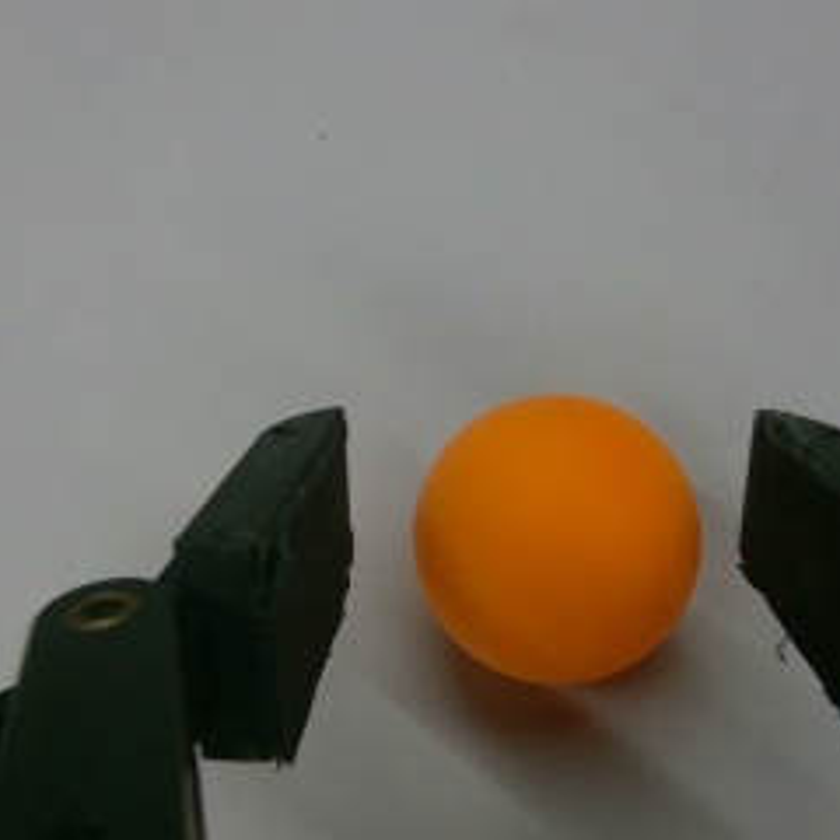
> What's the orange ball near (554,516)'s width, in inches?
1.5in
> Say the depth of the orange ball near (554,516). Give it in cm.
9.1cm
